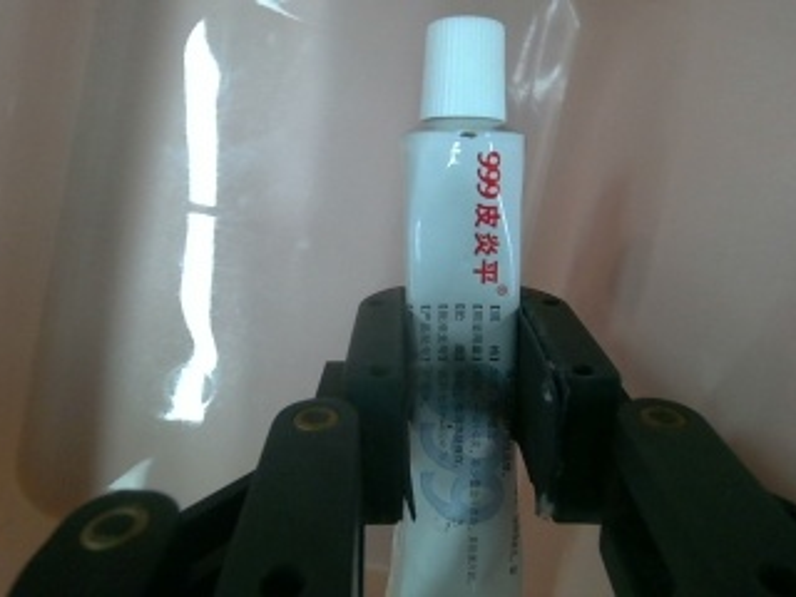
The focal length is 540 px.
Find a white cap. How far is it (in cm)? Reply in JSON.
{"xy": [463, 88], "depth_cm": 9.2}
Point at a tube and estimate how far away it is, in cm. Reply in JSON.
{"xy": [456, 546], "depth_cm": 9.1}
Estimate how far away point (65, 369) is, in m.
0.164
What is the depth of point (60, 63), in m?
0.151
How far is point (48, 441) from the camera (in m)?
0.166
